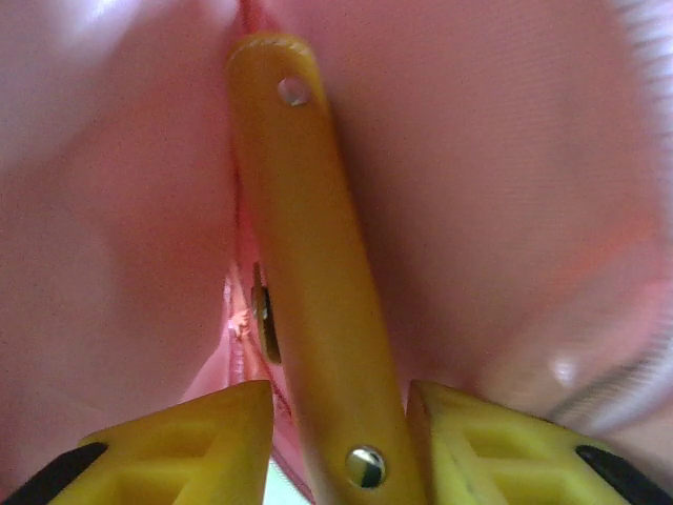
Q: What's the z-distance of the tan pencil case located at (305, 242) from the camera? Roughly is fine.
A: approx. 3 inches
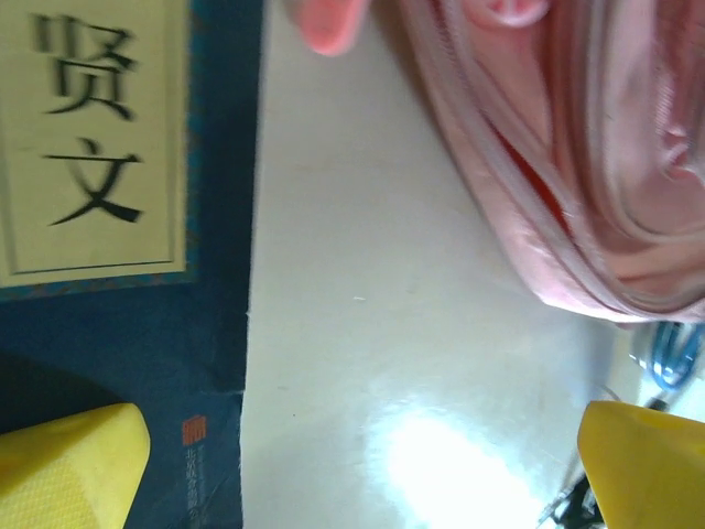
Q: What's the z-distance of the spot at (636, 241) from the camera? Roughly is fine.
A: approx. 7 inches
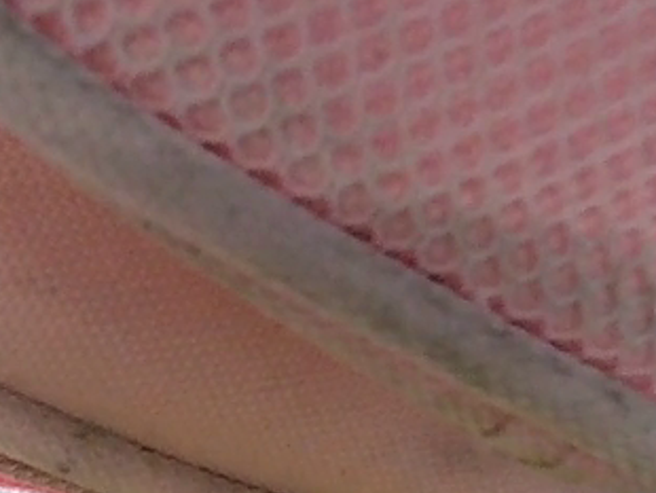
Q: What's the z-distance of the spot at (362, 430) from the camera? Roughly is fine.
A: approx. 3 inches
